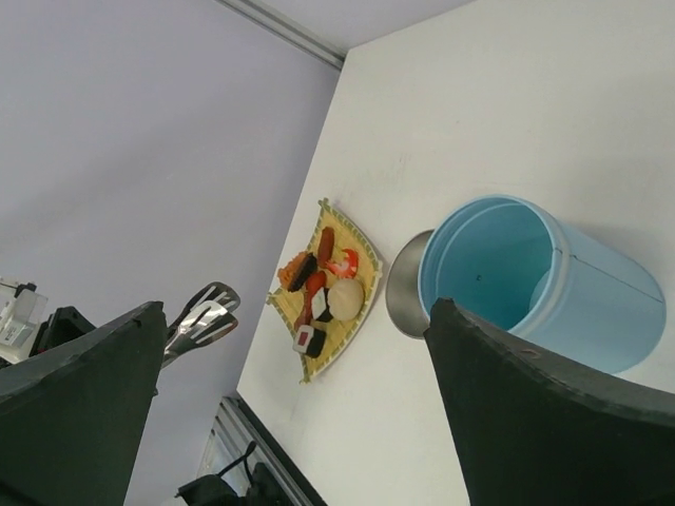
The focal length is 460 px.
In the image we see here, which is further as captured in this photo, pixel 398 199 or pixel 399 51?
pixel 399 51

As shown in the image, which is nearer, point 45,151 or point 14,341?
point 14,341

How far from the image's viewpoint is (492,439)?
0.342 feet

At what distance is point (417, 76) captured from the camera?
0.689 metres

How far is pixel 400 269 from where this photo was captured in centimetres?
52.1

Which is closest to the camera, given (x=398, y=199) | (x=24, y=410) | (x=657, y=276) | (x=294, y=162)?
(x=24, y=410)

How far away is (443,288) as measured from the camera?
0.366 metres

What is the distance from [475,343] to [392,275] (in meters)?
0.407

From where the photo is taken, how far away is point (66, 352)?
9.3 cm

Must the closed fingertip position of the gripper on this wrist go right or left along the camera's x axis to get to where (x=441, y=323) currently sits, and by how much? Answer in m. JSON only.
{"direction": "right", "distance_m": 0.045}

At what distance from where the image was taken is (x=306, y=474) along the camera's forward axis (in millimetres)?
641

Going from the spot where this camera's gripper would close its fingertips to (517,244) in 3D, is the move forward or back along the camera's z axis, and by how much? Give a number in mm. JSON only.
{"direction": "forward", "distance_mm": 228}

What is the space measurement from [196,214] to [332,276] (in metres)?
0.293

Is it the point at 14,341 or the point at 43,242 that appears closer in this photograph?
the point at 14,341

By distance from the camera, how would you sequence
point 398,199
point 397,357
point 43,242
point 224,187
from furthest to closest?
point 224,187 > point 43,242 > point 398,199 > point 397,357

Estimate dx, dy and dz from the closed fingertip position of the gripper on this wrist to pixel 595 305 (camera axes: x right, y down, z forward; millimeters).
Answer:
(175, 14, 150)

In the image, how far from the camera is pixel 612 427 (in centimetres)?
6.6

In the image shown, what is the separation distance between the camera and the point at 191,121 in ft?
2.565

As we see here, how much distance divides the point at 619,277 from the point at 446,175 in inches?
11.44

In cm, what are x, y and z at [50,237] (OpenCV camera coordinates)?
(-46.7, -2.5, 70.1)

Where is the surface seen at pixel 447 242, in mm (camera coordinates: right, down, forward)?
(85, -8, 363)

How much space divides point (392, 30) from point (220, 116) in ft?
1.079

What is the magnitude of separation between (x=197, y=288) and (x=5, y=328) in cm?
45.4

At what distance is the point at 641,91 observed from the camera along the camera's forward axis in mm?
420

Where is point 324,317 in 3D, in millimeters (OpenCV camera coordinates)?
(-21, 96, 673)

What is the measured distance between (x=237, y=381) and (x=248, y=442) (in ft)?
0.555

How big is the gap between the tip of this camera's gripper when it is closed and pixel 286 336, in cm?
65.0
